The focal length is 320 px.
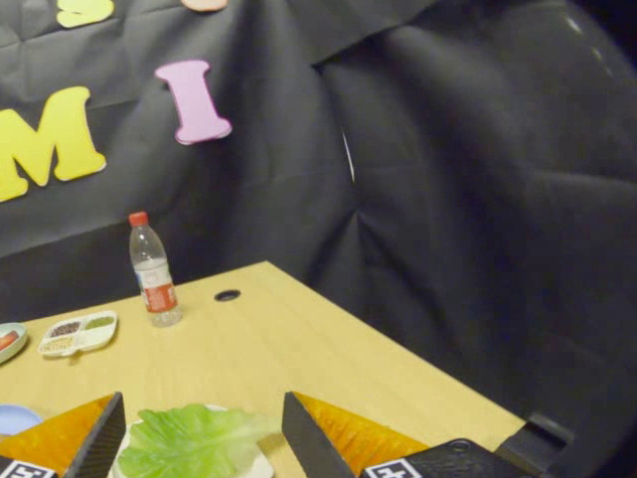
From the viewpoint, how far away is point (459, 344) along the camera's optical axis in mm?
808

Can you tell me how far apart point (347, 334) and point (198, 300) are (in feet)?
1.115

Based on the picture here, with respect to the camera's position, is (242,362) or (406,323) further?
(406,323)

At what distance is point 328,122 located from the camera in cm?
100.1

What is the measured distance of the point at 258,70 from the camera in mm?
904

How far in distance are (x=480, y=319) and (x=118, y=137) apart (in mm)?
1124

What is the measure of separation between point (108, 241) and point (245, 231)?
1.338 feet

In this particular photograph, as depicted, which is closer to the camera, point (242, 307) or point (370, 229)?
point (242, 307)

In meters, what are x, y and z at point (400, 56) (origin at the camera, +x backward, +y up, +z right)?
(-0.683, 0.518, 0.255)

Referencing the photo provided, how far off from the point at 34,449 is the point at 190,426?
224 mm

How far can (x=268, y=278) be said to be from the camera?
2.344 feet

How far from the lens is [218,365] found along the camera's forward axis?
0.391 meters

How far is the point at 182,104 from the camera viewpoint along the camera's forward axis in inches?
32.05

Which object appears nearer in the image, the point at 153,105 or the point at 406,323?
the point at 153,105

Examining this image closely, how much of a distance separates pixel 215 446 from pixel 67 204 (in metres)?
0.822

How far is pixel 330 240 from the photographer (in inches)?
42.37

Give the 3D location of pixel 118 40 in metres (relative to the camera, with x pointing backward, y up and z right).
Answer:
(-0.683, 0.742, -0.544)

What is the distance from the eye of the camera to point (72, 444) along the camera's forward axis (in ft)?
0.210

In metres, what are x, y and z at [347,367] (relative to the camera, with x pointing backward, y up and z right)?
(-0.369, -0.176, 0.045)

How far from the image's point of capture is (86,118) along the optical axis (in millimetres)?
681

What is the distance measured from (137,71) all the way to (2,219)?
0.652 metres
